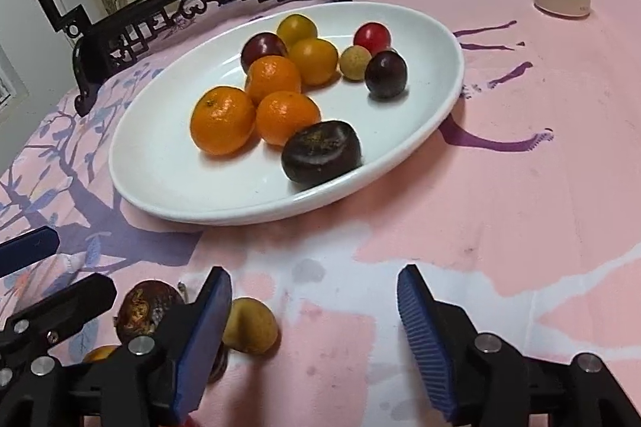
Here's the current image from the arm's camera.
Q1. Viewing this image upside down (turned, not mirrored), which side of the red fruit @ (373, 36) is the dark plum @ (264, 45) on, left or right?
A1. right

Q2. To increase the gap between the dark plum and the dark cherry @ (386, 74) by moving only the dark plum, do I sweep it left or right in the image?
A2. left

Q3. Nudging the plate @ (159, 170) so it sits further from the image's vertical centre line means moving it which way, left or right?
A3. left

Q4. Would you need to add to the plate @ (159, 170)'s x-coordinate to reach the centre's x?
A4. yes

